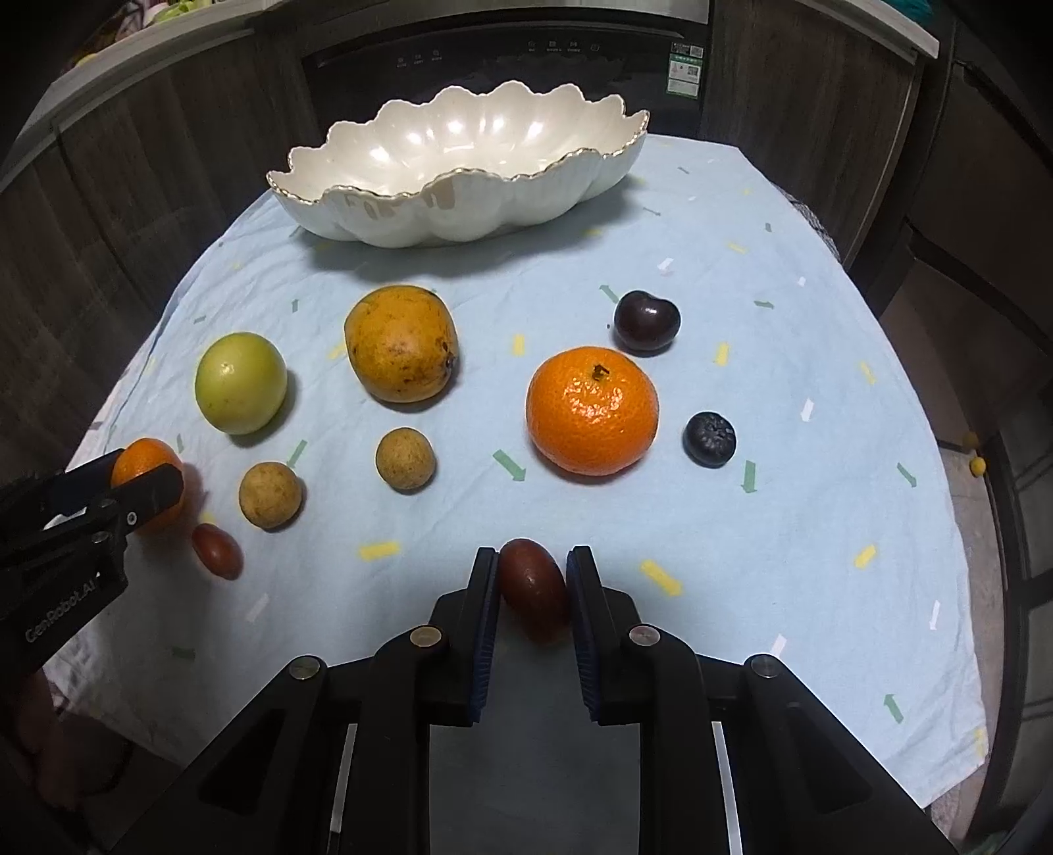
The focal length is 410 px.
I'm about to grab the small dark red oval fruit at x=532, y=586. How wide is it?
I'd put it at 1.8 centimeters.
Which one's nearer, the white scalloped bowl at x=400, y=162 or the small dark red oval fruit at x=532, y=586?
I'd say the small dark red oval fruit.
